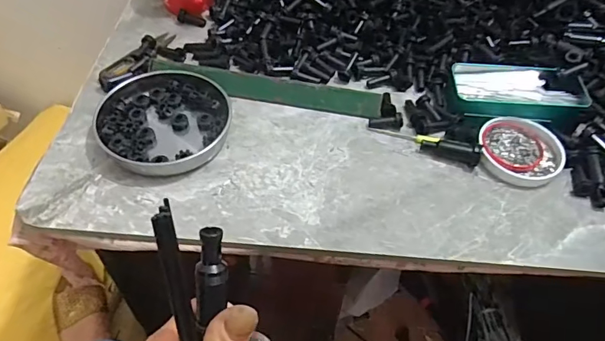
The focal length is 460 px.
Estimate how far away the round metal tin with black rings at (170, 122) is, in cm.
49.8
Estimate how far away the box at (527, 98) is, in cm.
53.3
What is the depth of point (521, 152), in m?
0.48
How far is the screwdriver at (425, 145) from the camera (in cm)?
49.7
